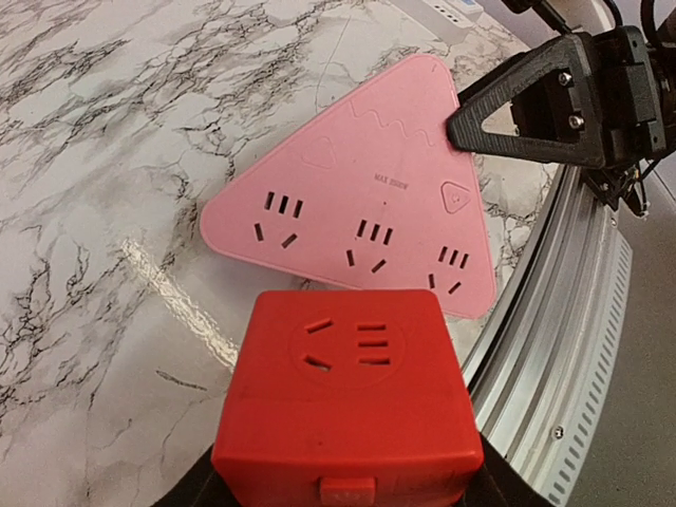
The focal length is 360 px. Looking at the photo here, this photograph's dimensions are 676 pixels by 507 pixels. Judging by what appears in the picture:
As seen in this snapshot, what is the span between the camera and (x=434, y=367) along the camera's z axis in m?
0.084

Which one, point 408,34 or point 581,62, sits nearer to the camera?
point 581,62

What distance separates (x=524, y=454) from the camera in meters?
0.206

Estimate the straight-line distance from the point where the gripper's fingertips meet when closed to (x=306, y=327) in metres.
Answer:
0.037

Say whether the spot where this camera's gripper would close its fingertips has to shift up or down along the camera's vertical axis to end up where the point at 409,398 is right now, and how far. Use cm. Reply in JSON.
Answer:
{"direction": "up", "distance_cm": 2.2}

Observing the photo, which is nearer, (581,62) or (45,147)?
(581,62)

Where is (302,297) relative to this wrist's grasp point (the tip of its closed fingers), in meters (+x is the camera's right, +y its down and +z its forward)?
(-0.014, -0.042, 0.016)

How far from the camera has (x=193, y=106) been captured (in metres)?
0.232

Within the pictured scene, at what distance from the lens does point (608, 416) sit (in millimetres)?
243

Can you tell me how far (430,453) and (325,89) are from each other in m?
0.285

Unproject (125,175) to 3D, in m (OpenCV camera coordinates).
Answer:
(-0.142, -0.055, 0.197)

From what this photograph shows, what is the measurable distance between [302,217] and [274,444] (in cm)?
10.5

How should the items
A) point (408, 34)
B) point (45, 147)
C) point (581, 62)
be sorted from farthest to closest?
point (408, 34)
point (45, 147)
point (581, 62)

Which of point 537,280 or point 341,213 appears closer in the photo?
point 341,213

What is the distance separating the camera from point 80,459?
13.1 centimetres

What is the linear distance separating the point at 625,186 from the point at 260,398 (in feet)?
1.795

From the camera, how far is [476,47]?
0.414m

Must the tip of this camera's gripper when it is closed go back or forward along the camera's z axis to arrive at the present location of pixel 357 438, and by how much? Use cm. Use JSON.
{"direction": "back", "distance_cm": 2.6}

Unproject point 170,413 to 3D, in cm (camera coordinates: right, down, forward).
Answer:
(-9.0, 7.8, 15.8)

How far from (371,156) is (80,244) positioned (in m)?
0.173

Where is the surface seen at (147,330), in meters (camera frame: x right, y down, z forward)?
(-0.106, 0.037, 0.170)

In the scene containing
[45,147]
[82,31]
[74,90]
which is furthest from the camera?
[82,31]

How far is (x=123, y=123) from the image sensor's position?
0.687 ft

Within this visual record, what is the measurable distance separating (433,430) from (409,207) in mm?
108

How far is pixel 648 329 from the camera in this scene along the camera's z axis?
30.9 centimetres

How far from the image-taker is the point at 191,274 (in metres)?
0.189

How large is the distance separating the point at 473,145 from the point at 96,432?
0.768 ft
